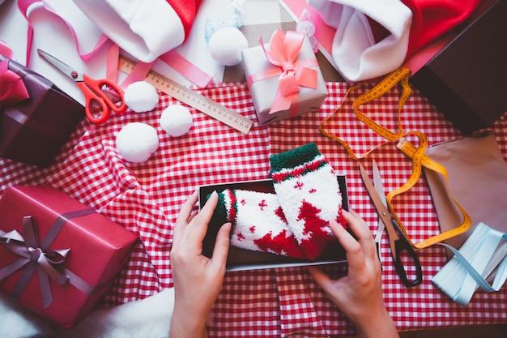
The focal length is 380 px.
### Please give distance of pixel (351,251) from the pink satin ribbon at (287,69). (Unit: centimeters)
25.4cm

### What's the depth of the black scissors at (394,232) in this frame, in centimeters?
55.2cm

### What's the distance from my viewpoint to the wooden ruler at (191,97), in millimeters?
583mm

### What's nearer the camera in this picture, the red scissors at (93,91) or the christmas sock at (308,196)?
the christmas sock

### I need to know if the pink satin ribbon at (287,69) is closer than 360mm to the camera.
nope

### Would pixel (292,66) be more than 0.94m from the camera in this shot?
nope

